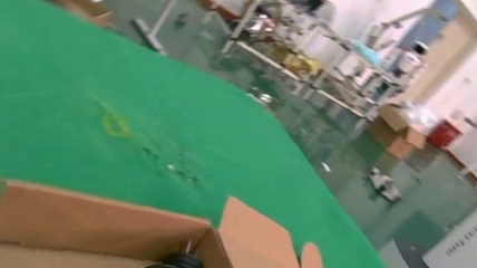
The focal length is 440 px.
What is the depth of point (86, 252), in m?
0.351
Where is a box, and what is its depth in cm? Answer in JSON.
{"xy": [391, 132], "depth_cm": 532.1}
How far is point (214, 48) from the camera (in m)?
4.153
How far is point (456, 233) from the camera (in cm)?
227.0
